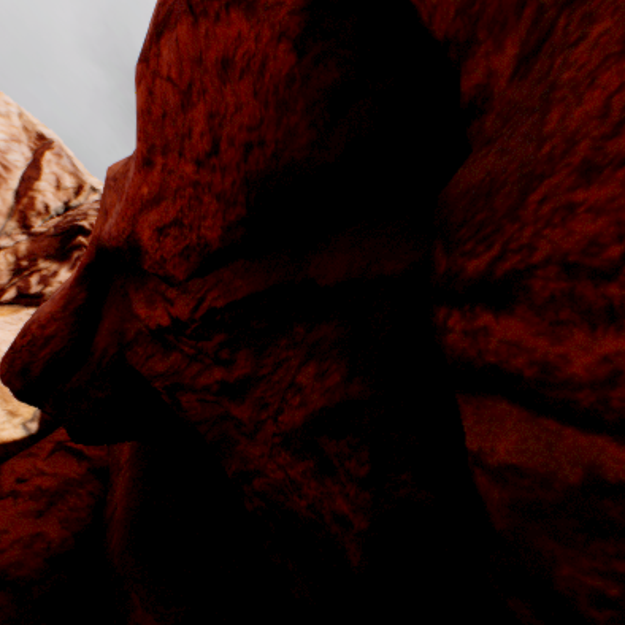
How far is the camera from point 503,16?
2894mm

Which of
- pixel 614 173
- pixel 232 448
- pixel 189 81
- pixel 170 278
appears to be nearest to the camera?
pixel 614 173

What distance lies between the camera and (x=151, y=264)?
279 inches

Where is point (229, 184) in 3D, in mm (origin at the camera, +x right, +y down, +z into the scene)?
(-855, -1248, 5269)

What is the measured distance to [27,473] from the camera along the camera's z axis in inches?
597

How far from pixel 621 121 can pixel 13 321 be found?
21.7 m

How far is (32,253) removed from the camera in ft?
77.2

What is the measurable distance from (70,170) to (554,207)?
37.4 m

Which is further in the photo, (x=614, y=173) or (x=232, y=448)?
(x=232, y=448)

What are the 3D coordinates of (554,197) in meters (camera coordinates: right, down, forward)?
(0.94, -0.43, 2.13)

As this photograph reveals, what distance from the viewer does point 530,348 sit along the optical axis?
7.25ft

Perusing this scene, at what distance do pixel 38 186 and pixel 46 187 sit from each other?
54 cm

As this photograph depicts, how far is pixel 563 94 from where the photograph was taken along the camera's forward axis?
2.27 m

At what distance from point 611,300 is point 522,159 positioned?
77 centimetres

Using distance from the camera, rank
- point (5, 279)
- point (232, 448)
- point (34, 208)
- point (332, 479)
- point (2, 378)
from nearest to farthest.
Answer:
point (332, 479) < point (232, 448) < point (2, 378) < point (5, 279) < point (34, 208)

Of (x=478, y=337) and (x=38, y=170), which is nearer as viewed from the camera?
(x=478, y=337)

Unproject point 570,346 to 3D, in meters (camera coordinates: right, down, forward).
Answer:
(1.03, 0.15, 2.10)

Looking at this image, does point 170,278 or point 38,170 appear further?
point 38,170

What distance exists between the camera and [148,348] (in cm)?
787

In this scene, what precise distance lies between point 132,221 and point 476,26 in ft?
17.3

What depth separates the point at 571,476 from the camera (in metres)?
1.98

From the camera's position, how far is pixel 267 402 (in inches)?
227

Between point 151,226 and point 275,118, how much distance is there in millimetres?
2994
